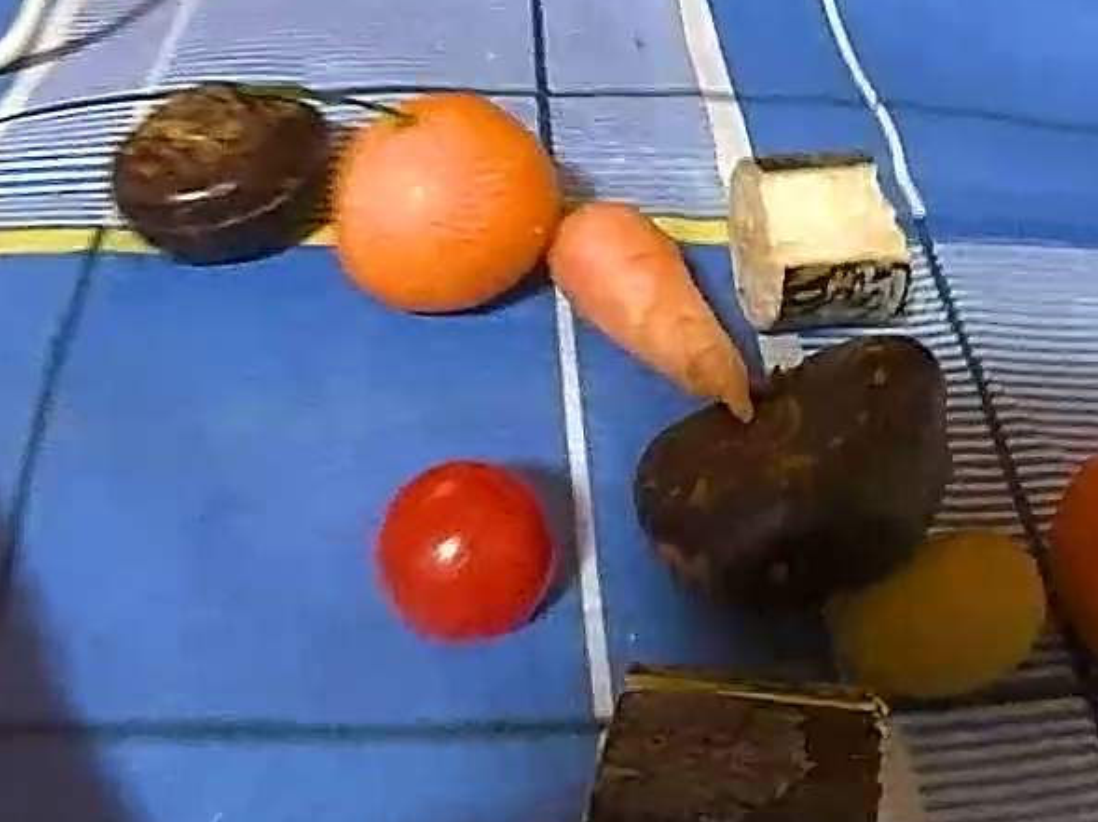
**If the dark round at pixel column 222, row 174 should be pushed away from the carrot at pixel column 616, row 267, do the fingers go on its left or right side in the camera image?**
Right.

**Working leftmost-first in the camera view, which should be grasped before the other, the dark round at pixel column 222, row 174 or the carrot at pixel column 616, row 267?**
The dark round.

